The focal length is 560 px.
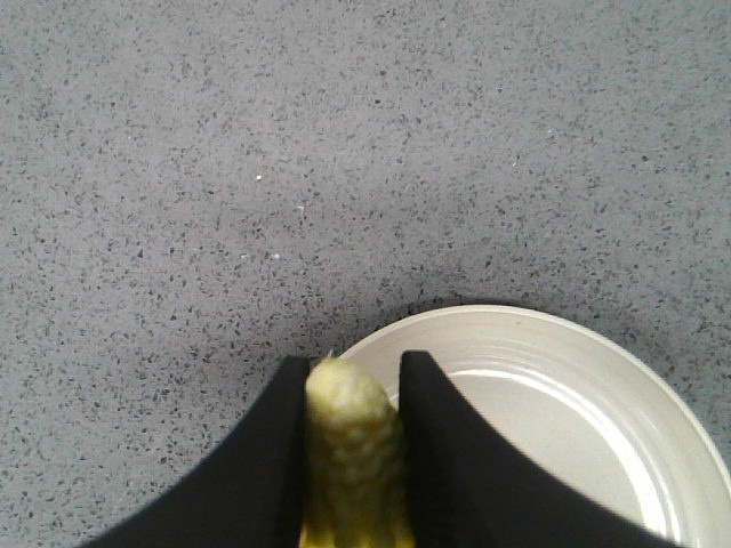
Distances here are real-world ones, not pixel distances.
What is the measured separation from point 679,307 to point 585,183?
74mm

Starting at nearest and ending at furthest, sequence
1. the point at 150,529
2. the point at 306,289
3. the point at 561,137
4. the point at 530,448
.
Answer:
the point at 150,529 < the point at 530,448 < the point at 306,289 < the point at 561,137

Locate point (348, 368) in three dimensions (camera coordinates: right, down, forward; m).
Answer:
(-0.001, 0.022, 0.105)

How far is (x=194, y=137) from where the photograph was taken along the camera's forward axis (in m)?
0.301

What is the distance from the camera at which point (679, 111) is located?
0.992ft

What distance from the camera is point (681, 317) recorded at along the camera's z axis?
0.888 feet

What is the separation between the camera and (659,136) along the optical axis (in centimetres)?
29.8

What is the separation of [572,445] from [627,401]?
0.100 ft

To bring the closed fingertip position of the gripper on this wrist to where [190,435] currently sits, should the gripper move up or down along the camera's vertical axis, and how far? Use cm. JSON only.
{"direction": "down", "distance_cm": 5.5}

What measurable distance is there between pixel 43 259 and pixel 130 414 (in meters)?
0.090

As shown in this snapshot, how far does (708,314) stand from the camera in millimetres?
271

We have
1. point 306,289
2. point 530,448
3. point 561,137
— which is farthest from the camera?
point 561,137

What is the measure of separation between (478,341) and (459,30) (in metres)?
0.176

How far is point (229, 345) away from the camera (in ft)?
0.890

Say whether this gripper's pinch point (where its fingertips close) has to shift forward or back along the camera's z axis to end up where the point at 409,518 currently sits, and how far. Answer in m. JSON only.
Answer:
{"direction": "back", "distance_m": 0.019}

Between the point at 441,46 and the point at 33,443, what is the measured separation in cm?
28.5

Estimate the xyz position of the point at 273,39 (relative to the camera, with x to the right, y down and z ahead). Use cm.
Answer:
(-4.4, -11.8, 31.6)

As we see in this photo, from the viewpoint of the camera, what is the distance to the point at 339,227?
285 mm

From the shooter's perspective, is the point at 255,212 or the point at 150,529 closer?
the point at 150,529

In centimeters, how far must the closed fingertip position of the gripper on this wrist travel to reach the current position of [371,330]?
14.9

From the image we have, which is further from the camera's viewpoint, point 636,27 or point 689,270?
point 636,27

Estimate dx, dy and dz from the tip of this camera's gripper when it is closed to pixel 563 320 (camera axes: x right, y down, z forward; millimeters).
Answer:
(90, 0, 124)

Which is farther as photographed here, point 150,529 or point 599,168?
point 599,168

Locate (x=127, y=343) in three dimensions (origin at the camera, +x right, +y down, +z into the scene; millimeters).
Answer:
(-108, 44, 273)

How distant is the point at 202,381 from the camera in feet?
0.879

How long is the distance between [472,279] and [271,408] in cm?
19.6

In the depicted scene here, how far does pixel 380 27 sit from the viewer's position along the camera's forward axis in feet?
1.042
